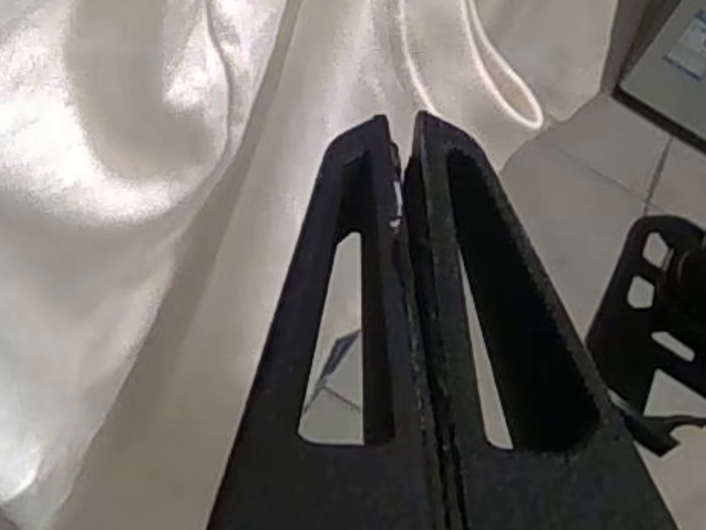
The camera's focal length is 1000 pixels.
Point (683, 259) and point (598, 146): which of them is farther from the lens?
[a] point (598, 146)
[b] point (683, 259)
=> [a] point (598, 146)
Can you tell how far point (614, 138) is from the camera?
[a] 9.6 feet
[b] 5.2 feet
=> [b] 5.2 feet
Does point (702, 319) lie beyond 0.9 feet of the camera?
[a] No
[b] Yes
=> [b] Yes
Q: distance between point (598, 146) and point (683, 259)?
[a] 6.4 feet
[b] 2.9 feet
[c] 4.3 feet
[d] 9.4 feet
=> [b] 2.9 feet
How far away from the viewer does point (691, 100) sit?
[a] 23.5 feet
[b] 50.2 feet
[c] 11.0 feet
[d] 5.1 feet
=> [d] 5.1 feet
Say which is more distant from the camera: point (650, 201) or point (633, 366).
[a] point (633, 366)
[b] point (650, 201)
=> [b] point (650, 201)
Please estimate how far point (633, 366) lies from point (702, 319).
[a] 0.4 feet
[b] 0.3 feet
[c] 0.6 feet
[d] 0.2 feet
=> [d] 0.2 feet
